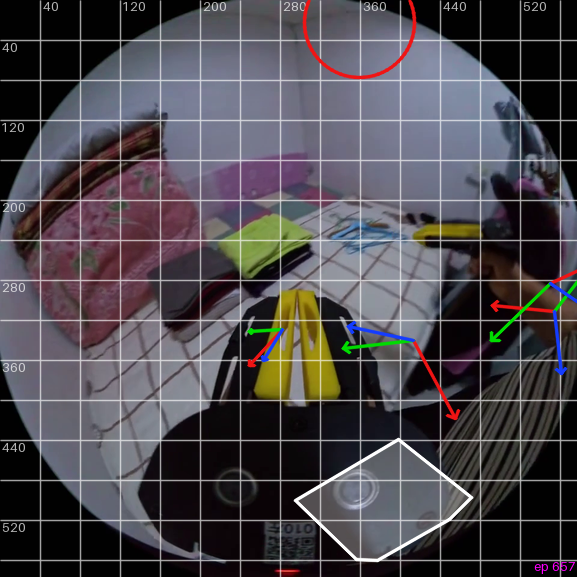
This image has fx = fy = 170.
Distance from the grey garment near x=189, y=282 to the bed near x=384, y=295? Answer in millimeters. The vector from the bed near x=384, y=295 to the grey garment near x=189, y=282 has a length of 762 mm.
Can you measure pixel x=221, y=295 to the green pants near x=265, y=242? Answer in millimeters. The vector from pixel x=221, y=295 to the green pants near x=265, y=242 has a length of 276 mm.
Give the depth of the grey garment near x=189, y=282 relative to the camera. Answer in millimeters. The grey garment near x=189, y=282 appears at a camera distance of 530 mm.
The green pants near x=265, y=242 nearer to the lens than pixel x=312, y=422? No.
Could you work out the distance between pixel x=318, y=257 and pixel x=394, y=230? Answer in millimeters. The distance from pixel x=318, y=257 to pixel x=394, y=230 is 668 mm.
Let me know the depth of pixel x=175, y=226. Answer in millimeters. The camera is separated from pixel x=175, y=226 by 625 mm.
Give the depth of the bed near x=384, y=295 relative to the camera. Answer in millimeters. The camera is separated from the bed near x=384, y=295 by 645 mm.
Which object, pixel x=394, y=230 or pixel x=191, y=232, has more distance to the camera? Checking pixel x=394, y=230 against pixel x=191, y=232, the farther from the camera turns out to be pixel x=394, y=230.
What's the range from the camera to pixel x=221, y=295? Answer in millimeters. The z-distance from the camera to pixel x=221, y=295 is 590 mm.
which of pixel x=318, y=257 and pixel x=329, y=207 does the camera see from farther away Depth comparison of pixel x=318, y=257 and pixel x=329, y=207: the farther is pixel x=329, y=207.
